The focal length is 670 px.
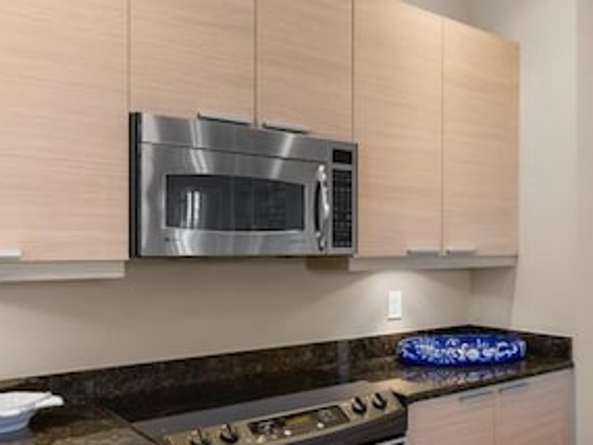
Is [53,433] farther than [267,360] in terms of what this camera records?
No

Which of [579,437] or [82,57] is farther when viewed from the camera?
[579,437]

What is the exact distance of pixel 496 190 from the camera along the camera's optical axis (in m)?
2.88

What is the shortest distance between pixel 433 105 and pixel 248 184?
36.9 inches

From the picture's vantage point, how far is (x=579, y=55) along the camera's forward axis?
8.98 feet

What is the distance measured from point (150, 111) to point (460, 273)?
1.75 metres

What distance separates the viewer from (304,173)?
90.3 inches

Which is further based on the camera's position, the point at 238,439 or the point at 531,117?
the point at 531,117

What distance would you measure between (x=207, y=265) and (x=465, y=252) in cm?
106

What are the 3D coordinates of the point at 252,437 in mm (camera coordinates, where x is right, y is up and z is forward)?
(-113, -591, 1850)

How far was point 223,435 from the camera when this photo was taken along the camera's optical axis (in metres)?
1.82

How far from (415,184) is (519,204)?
635mm

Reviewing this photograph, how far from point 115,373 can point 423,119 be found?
1.46m

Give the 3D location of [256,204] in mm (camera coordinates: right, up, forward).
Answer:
(-113, 52, 2209)

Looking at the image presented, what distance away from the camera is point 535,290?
286 cm

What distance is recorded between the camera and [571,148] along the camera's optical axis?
8.95 feet

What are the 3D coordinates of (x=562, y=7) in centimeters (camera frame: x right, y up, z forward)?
(116, 95, 281)

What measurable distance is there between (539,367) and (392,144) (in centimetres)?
108

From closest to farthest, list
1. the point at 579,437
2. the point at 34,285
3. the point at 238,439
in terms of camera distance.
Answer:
the point at 238,439 → the point at 34,285 → the point at 579,437

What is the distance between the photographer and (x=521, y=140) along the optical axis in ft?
9.72

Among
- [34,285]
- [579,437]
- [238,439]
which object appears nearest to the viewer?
[238,439]

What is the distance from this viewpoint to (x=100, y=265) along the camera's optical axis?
2.02 m

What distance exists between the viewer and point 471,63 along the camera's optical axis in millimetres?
2836
